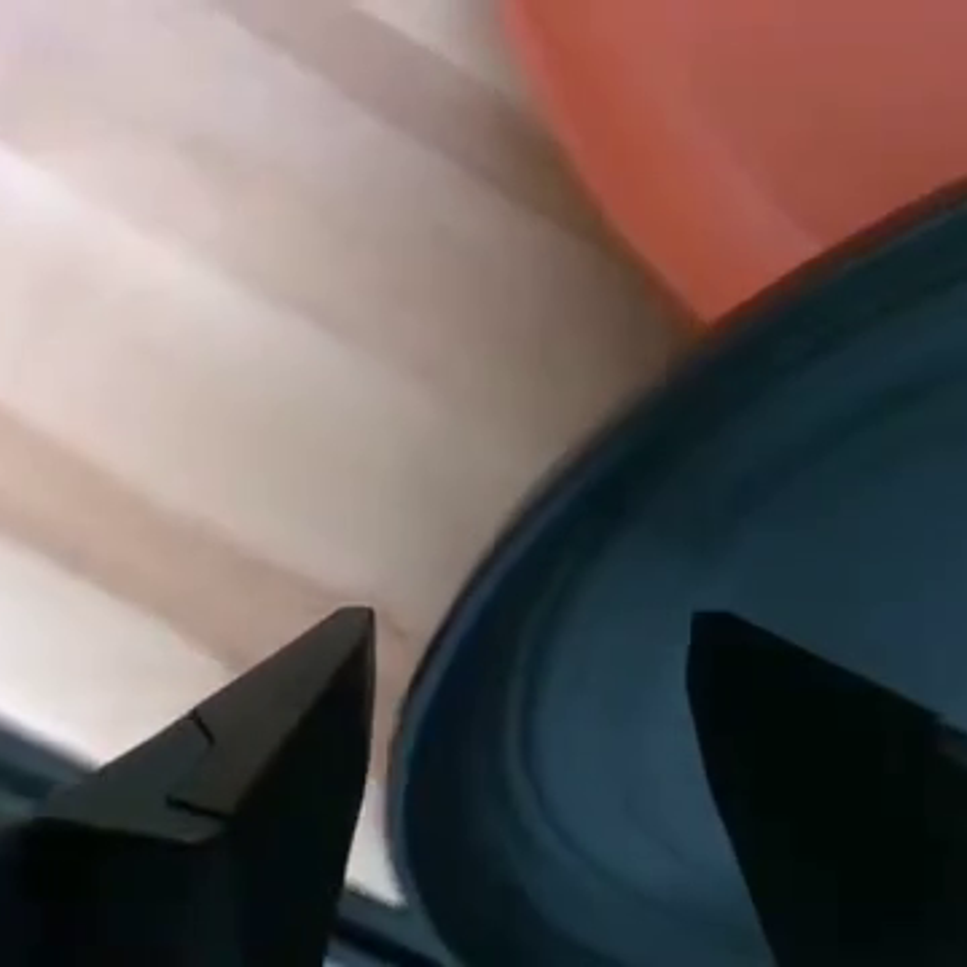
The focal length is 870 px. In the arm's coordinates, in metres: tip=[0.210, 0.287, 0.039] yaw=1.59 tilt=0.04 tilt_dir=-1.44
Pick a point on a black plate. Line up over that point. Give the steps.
Black plate: at (962, 468)
Going straight down, the gripper lands at: (527, 501)
Gap right in the picture ≈ 0.062 m
Gap up in the picture ≈ 0.014 m
Picture right, in the arm's axes = (cos(yaw), sin(yaw)) = (cos(1.59), sin(1.59)) = (-0.019, 1.000)
Picture up, in the arm's axes = (-sin(yaw), cos(yaw)) = (-1.000, -0.019)
Move = gap right × picture right + gap up × picture up = 0.062 × (-0.019, 1.000) + 0.014 × (-1.000, -0.019) = (-0.015, 0.062) m
Goal = tip + move = (0.210, 0.287) + (-0.015, 0.062) = (0.195, 0.349) m
Distance to move = √((-0.015)² + 0.062²) = 0.064 m
Already lined up (within 0.02 m)? 0.064 ≥ 0.02, so no
